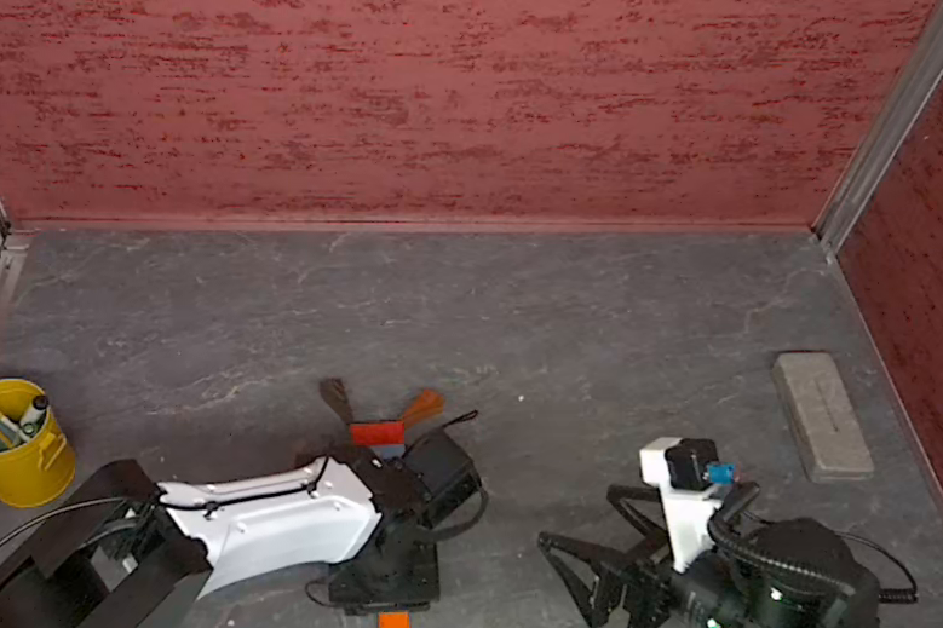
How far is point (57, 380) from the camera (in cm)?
107.7
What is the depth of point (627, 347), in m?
1.112
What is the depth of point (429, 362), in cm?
109.1
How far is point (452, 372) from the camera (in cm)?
108.3
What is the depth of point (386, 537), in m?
0.658
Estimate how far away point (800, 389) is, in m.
1.030
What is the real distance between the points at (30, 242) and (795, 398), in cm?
102.0
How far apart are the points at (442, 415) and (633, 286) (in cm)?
33.9
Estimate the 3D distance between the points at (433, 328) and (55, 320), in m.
0.491
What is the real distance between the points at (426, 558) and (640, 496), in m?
0.206
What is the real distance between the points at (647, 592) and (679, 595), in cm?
2.9
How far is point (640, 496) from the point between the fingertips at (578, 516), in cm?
5.6
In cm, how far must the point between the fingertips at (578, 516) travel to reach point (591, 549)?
7.8
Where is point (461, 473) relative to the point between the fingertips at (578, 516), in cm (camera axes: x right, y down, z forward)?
-9.6, -3.3, 1.4
